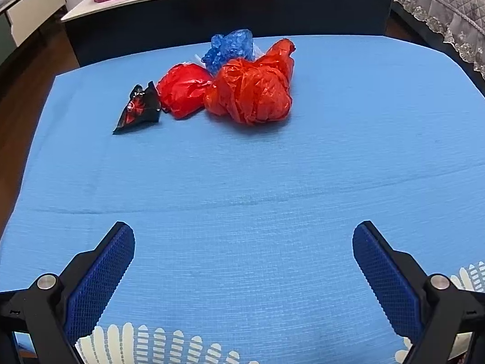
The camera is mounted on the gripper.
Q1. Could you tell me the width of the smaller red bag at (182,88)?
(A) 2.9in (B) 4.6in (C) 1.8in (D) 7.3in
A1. (A) 2.9in

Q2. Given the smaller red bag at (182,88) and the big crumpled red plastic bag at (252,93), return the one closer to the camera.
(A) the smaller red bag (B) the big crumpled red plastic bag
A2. (B) the big crumpled red plastic bag

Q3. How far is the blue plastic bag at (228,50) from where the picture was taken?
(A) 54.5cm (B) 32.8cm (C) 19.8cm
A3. (B) 32.8cm

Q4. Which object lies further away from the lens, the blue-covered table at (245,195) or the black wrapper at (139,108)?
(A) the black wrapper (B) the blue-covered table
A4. (A) the black wrapper

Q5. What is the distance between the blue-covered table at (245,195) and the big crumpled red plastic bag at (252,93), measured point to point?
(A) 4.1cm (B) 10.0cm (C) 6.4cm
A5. (B) 10.0cm

